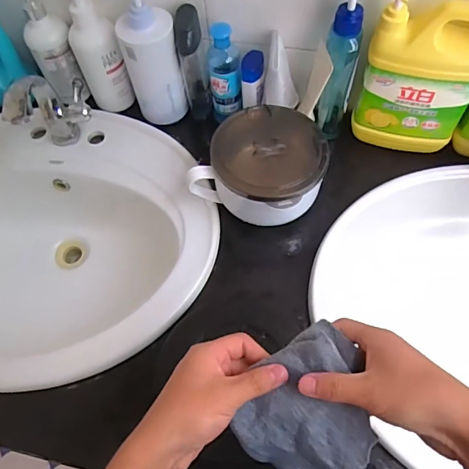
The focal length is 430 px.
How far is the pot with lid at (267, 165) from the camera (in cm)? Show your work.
Edge pixels: (213, 134), (318, 192)
Real size ≈ 16.9 cm
Apparent size = √((318 - 213)² + (192 - 134)²) = 120 px
Depth = focal length × real size / apparent size = 430 × 16.9 / 120 = 60.6 cm
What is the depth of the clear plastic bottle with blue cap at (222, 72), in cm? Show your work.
Edge pixels: (216, 22), (223, 120)
Real size ≈ 14.9 cm
Apparent size = √((223 - 216)² + (120 - 22)²) = 98 px
Depth = focal length × real size / apparent size = 430 × 14.9 / 98 = 65.4 cm
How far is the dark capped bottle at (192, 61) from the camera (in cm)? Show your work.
Edge pixels: (183, 4), (200, 120)
Real size ≈ 18.2 cm
Apparent size = √((200 - 183)² + (120 - 4)²) = 117 px
Depth = focal length × real size / apparent size = 430 × 18.2 / 117 = 66.9 cm
